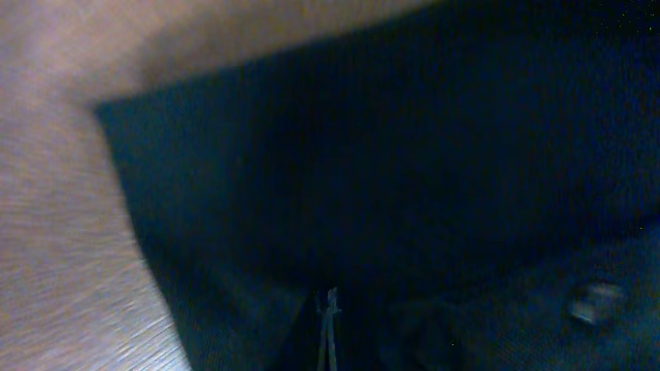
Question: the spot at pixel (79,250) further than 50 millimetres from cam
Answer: yes

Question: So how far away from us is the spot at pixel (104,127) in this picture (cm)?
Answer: Looks like 10.9 centimetres.

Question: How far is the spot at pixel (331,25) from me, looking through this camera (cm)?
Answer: Depth: 11.1 centimetres.

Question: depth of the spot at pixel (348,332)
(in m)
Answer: The camera is 0.067 metres from the spot at pixel (348,332).

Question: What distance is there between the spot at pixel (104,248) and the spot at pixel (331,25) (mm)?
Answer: Around 108 millimetres.

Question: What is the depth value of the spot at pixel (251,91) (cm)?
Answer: Maybe 11.1 centimetres.

